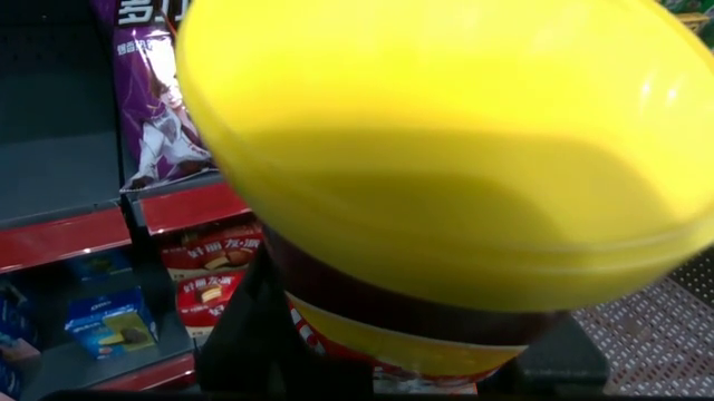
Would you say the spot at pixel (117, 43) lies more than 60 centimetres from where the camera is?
no
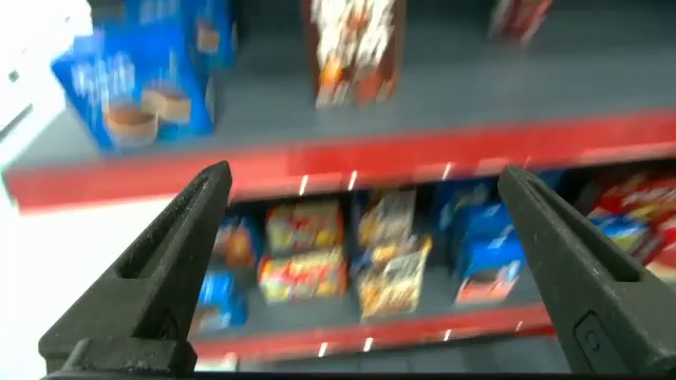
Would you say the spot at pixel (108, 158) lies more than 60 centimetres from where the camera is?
no
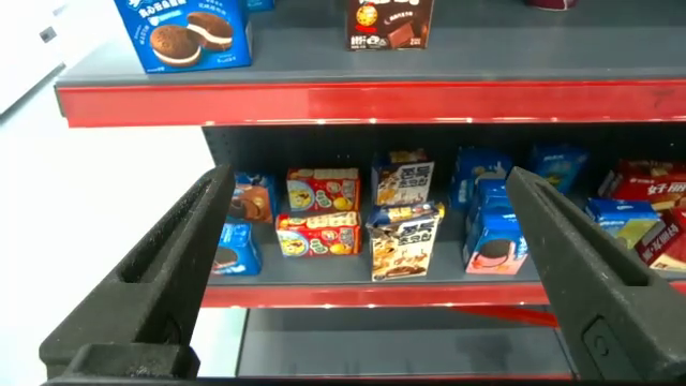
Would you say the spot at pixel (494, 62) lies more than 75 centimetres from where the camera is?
no
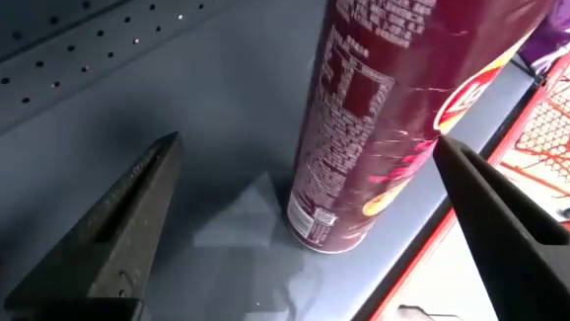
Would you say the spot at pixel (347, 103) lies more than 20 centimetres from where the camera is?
no
